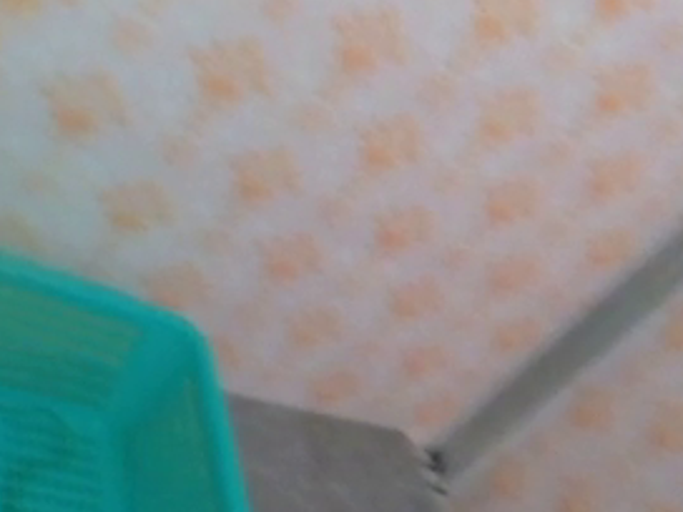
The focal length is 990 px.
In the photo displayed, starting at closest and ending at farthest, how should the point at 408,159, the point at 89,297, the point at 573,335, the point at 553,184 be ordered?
the point at 89,297 < the point at 408,159 < the point at 553,184 < the point at 573,335

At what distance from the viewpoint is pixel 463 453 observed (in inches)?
41.67

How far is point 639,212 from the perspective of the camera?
0.891 meters

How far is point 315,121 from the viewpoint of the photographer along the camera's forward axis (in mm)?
706

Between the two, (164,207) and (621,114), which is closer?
(164,207)

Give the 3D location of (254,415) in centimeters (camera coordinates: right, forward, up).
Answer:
(-7.9, 88.9, -14.6)

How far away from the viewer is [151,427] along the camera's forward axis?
720 mm

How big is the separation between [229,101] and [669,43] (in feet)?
1.099

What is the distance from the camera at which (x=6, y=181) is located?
655 millimetres

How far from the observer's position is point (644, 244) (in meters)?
0.929

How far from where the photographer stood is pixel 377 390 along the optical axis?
969 millimetres

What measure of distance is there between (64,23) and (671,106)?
1.563 ft

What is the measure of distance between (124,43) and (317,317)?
323 mm

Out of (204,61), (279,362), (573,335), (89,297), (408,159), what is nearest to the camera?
(204,61)

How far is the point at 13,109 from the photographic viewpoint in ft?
2.036

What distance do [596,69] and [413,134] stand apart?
0.145 m

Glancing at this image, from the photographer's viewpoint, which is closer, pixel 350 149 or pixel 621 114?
pixel 350 149

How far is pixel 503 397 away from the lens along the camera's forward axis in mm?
1029

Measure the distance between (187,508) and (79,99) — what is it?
0.277m

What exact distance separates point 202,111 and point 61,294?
0.158 m

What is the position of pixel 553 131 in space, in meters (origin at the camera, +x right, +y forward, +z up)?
(0.165, 0.787, 0.095)

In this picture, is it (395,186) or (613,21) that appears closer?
(613,21)

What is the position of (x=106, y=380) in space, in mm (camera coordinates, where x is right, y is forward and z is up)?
(-177, 736, -94)
